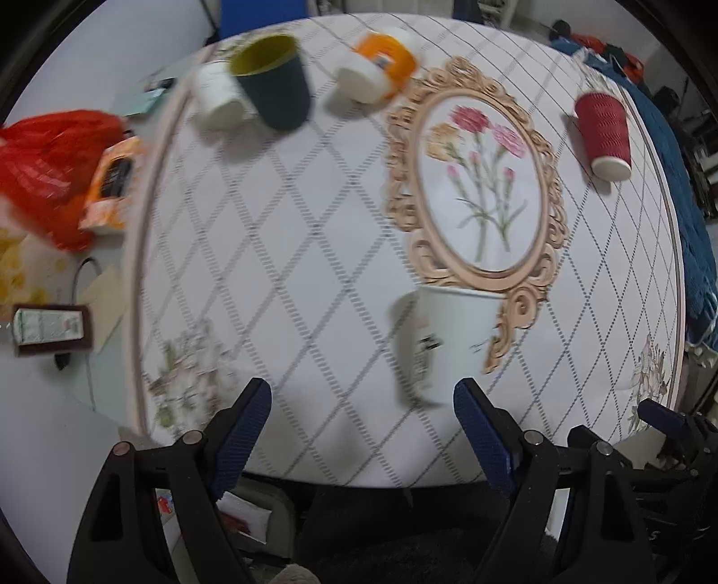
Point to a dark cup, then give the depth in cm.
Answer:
(273, 81), 17.6 cm

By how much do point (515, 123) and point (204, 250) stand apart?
1.304ft

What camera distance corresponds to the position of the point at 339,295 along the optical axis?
0.253 meters

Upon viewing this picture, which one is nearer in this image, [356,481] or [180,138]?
[356,481]

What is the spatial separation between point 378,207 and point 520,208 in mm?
152

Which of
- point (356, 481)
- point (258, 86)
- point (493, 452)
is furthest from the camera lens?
point (356, 481)

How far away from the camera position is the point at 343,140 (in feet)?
0.842

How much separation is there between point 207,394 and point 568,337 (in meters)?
0.401

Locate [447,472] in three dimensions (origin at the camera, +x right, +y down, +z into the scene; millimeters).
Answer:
(90, 176, 240)

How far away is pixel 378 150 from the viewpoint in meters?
0.254

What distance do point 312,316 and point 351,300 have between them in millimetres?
39

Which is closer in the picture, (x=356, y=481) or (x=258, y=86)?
(x=258, y=86)

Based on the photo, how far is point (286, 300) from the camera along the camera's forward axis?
25.6cm

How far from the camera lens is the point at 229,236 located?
26.2 centimetres

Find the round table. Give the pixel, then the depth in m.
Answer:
[313, 279], 0.255 m

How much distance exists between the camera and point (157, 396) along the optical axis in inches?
10.38

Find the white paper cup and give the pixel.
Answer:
(453,341)

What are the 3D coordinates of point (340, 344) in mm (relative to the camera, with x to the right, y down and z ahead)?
(-19, 37, 251)

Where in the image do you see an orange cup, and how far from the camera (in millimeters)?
[377,67], 197 millimeters

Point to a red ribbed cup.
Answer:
[603, 130]

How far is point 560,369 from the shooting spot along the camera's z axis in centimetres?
23.6

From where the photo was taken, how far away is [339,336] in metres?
0.252
